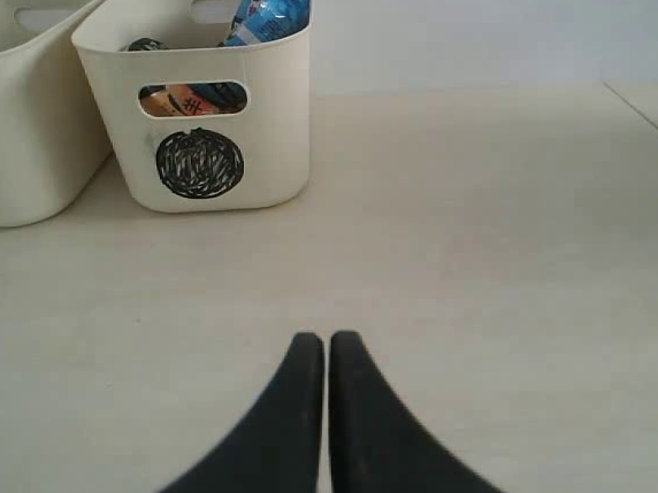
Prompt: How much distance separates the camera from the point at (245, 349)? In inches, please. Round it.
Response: 14 in

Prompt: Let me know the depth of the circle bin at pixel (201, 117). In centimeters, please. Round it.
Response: 42 cm

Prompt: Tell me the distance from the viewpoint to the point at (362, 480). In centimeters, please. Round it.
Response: 7 cm

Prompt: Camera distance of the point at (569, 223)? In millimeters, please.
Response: 453 mm

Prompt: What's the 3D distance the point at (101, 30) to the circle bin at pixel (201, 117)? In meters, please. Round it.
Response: 0.14 m

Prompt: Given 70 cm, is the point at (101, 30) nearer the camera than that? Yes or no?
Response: yes

